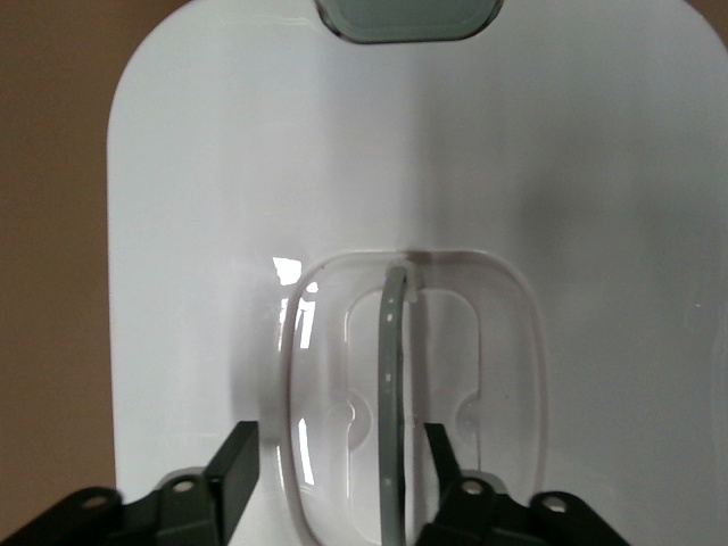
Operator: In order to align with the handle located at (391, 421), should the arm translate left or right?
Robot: The answer is right.
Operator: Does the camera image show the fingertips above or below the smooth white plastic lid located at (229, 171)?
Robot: In the camera image, the fingertips are below the smooth white plastic lid located at (229, 171).
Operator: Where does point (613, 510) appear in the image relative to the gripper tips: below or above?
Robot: Point (613, 510) appears below the gripper tips in the image.
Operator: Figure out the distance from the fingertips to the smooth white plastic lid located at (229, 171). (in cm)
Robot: 11.0 centimeters, roughly.
